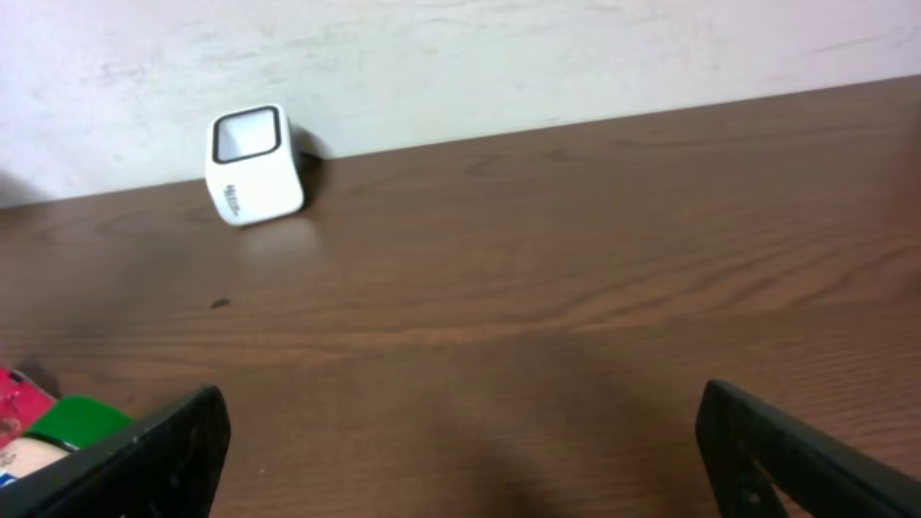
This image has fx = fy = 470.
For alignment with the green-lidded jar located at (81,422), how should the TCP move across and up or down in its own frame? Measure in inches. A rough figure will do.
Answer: 7 inches left and 3 inches down.
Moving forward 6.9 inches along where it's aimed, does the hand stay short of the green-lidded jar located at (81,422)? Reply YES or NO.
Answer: NO.
